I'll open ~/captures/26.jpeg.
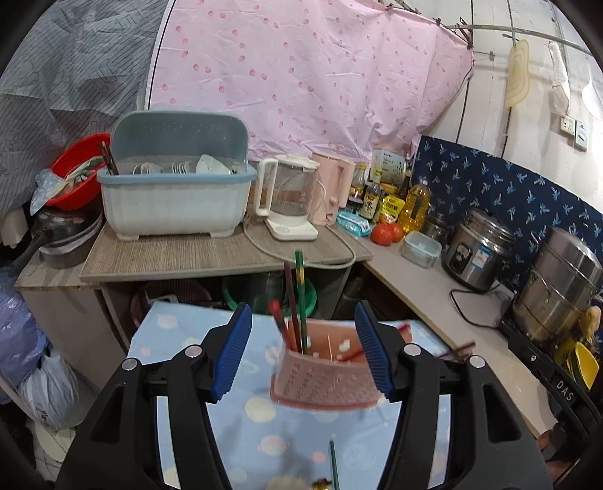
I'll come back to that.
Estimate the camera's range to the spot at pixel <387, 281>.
63.5 cm

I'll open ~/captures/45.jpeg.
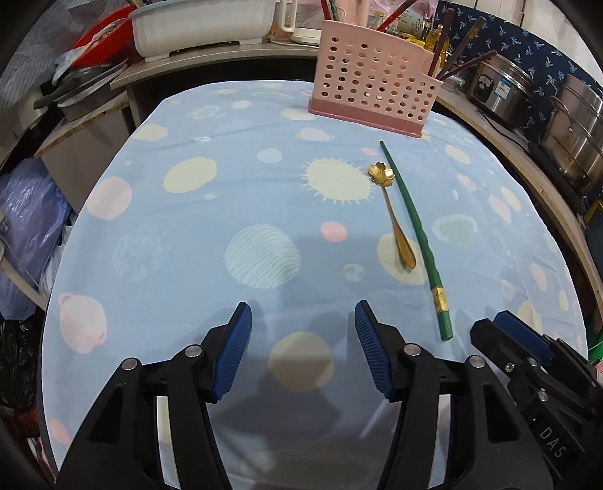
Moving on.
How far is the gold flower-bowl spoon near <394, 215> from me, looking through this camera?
18.8 cm

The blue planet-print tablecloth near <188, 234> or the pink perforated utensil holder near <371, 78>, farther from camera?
The pink perforated utensil holder

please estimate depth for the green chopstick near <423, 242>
17.1 cm

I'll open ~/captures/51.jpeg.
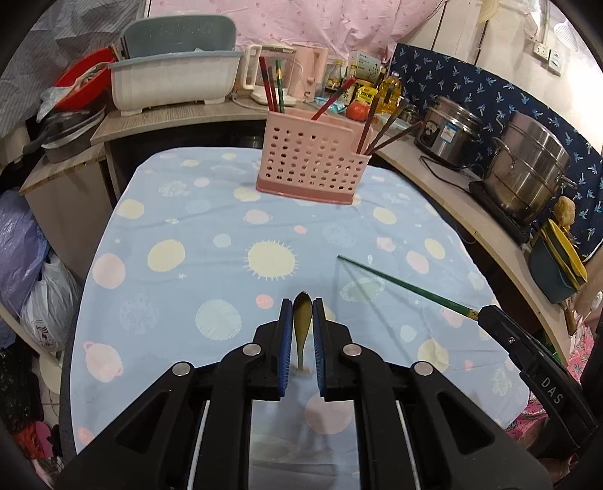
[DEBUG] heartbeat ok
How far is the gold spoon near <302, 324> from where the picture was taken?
12.4 cm

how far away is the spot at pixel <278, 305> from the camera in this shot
25.0 cm

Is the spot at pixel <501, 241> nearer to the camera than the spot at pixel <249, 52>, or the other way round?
The spot at pixel <501, 241>

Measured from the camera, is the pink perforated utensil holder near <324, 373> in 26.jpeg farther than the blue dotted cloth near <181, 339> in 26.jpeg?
No

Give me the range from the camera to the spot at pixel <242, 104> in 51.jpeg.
61.7 cm

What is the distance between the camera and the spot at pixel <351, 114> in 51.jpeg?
84.0 cm

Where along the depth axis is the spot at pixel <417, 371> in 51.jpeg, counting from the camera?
6.1 cm

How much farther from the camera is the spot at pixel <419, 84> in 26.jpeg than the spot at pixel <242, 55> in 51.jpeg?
30.1 cm

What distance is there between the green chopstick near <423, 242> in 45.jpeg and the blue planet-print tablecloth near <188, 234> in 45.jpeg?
18.1 cm

